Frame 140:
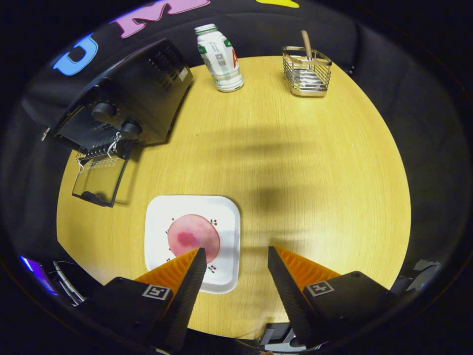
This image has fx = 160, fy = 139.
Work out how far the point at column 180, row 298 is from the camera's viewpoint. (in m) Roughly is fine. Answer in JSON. {"value_m": 0.06}
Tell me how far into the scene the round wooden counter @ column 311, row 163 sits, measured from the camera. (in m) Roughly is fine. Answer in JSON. {"value_m": 0.21}
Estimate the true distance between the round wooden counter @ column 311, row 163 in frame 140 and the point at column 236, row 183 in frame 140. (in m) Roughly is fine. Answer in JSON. {"value_m": 0.11}
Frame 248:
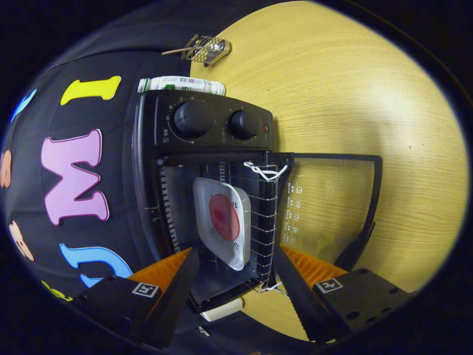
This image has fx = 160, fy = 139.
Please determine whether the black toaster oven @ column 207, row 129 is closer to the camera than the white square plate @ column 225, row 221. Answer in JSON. {"value": true}
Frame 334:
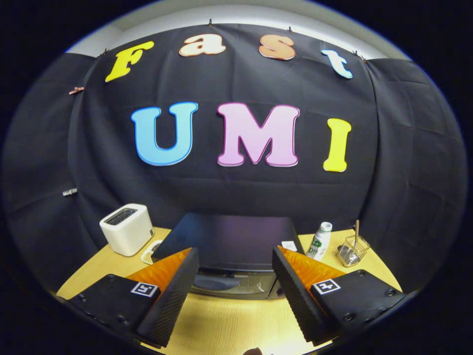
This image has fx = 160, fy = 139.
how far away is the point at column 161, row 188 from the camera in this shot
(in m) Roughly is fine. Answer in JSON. {"value_m": 0.75}
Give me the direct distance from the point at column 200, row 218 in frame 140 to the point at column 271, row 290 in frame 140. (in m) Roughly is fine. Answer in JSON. {"value_m": 0.16}
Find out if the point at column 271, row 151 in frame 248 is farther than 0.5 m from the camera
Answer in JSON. {"value": false}
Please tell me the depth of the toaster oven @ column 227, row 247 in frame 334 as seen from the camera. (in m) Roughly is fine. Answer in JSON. {"value_m": 0.31}
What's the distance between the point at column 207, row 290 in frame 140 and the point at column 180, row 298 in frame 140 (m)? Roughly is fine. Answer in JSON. {"value_m": 0.16}
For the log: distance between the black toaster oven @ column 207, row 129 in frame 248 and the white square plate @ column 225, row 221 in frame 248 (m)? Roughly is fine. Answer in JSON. {"value_m": 0.16}
